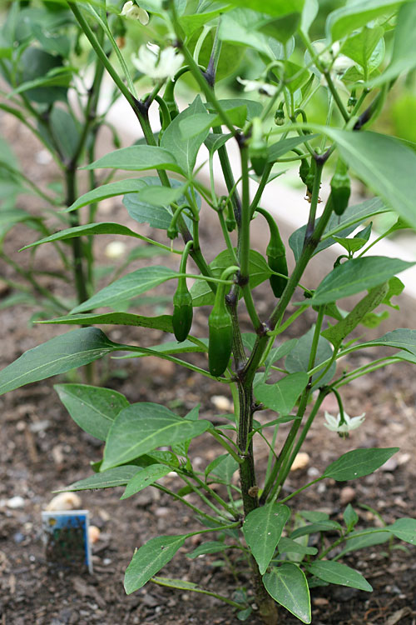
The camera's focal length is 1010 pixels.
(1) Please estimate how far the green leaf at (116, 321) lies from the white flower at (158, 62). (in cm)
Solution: 15.4 centimetres
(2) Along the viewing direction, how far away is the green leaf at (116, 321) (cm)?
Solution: 60.8 centimetres
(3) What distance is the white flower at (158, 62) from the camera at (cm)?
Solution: 56.5 centimetres
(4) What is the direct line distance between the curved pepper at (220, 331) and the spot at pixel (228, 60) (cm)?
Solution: 20.5 centimetres
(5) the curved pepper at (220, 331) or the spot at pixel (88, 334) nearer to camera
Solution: The curved pepper at (220, 331)
